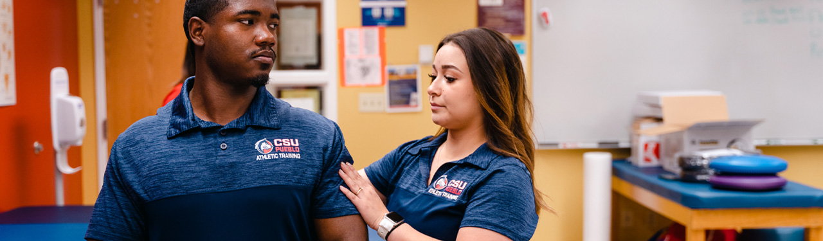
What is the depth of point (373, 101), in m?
3.369
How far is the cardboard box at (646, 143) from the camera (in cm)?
320.5
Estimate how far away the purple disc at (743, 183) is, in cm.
245.3
